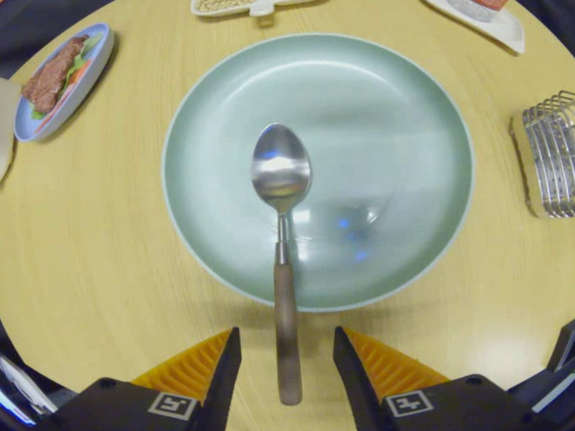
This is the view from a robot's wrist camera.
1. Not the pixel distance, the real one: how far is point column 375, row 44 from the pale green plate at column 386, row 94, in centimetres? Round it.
5 cm
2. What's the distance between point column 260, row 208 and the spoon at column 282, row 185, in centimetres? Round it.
2 cm
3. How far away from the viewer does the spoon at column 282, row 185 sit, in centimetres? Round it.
17 cm
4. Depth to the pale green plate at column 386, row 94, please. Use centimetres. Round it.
16 cm
